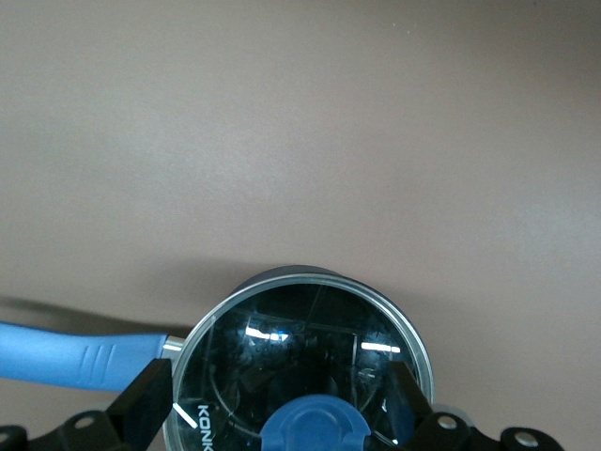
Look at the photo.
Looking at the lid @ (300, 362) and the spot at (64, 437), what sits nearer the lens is the spot at (64, 437).
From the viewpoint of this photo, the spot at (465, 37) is 32.2 cm away.
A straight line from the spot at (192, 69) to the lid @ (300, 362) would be 24.6 cm long.
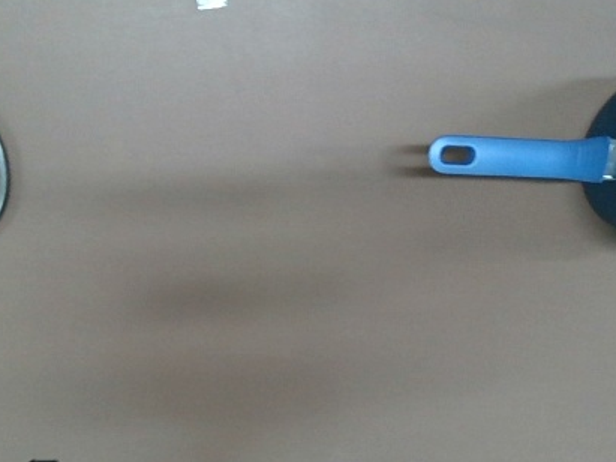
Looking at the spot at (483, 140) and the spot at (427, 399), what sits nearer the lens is the spot at (483, 140).
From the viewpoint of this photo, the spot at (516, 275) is 60.3 cm away.
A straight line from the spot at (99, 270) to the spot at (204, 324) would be 11.7 cm long.
